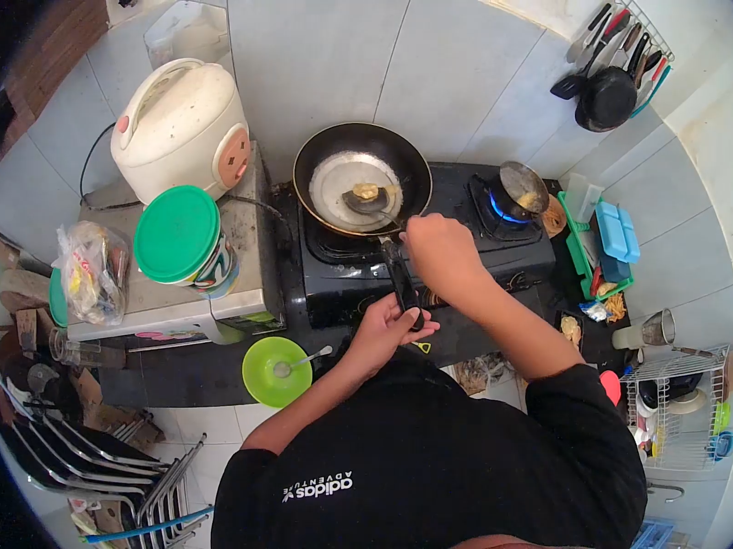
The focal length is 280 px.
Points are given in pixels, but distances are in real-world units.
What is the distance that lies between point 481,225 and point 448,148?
263 mm

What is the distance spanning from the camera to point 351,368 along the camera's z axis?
367mm

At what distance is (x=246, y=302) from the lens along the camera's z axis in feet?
1.266

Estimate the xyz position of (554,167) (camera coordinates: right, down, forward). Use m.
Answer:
(0.728, -0.425, 0.871)

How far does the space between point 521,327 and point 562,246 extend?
81.0 cm

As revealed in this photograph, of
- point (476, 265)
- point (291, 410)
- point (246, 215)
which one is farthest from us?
point (246, 215)

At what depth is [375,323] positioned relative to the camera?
391 mm

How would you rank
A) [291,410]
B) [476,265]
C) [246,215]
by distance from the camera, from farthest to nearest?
1. [246,215]
2. [291,410]
3. [476,265]

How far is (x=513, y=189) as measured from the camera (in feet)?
2.134

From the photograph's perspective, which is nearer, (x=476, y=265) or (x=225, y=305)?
(x=476, y=265)

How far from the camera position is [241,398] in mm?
575

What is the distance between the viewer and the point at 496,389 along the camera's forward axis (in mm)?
1378

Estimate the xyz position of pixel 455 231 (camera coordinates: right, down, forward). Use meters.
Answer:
(0.106, -0.051, 0.321)

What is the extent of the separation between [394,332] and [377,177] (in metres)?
0.399

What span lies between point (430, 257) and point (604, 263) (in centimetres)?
86.8

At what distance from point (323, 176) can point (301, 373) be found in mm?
446

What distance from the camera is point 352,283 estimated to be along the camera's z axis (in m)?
0.582

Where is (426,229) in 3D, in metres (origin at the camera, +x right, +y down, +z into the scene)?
(0.070, -0.053, 0.324)

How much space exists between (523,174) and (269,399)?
0.872 meters

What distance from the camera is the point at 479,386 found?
1394mm

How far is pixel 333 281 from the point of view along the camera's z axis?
581mm

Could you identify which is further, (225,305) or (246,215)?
(246,215)
